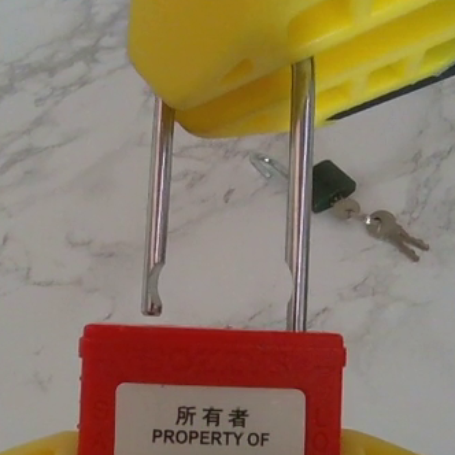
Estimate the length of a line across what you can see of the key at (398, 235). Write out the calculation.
Actual size ≈ 3.8 cm
Edge pixels: (368, 216), (423, 250)
Size in pixels = √((423 − 368)² + (250 − 216)²) = 65 px
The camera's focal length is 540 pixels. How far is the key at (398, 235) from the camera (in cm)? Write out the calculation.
Distance from the camera = focal length × actual size ÷ size in pixels = 540 × 3.8 ÷ 65 = 31.6 cm
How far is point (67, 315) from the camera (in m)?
0.308
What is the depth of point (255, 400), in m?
0.075
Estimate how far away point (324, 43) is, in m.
0.084
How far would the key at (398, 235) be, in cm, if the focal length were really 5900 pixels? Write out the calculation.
Distance from the camera = focal length × actual size ÷ size in pixels = 5900 × 3.8 ÷ 65 = 344.9 cm
